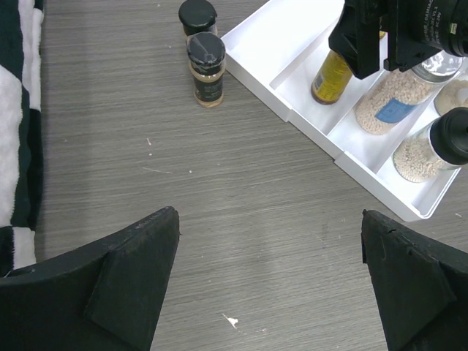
For alignment with the black cap at (461, 131), the direction of travel is right.
The tiny dark black-capped bottle at (205, 44) is located 10.0 in from the end effector's fingertips.
The white tray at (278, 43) is located 15.2 in from the end effector's fingertips.
The approach depth from the fingertips to the black cap at (461, 131) is about 6.9 in.
